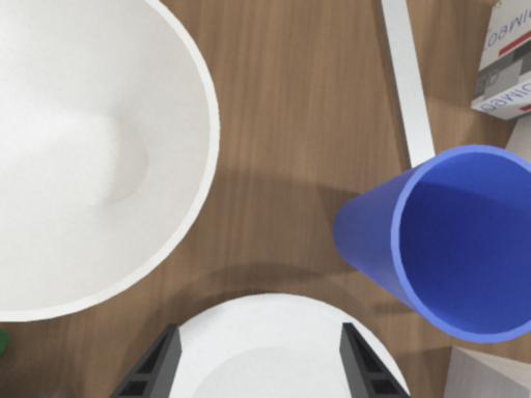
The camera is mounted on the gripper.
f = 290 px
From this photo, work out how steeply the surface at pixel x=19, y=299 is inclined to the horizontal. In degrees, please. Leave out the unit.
55
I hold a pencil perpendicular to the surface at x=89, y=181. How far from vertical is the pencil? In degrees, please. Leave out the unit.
0
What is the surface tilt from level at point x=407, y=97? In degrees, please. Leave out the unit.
0
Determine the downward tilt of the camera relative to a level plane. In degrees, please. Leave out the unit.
83
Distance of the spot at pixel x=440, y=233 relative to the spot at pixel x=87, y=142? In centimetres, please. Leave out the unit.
23.9
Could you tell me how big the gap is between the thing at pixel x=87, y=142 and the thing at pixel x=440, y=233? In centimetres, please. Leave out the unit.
7.6
